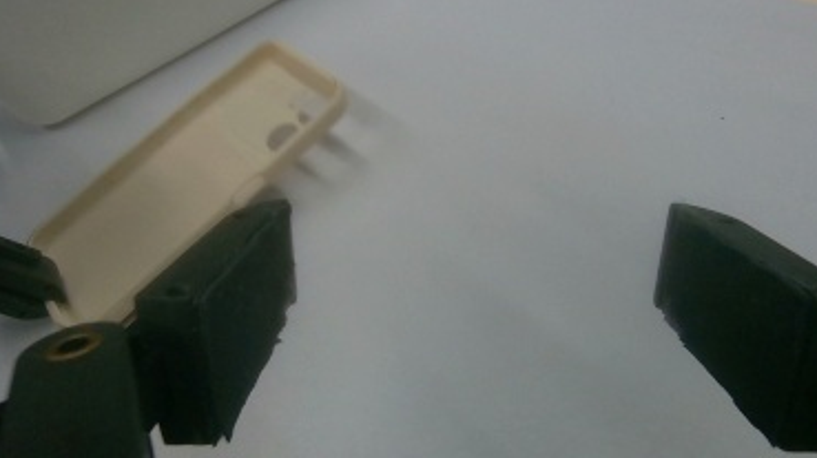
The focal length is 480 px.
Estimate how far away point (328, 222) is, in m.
0.240
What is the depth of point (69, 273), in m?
0.236
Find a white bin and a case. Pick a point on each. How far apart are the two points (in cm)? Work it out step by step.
White bin: at (140, 5), depth ≈ 30.4 cm
Case: at (202, 167), depth ≈ 27.0 cm
Difference across the image ≈ 11.9 cm
Depth difference = 30.4 − 27.0 = 3.4 cm
Total distance = √(difference across the image² + depth difference²) = √(11.9² + 3.4²) = 12.4 cm
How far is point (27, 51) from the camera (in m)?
0.275
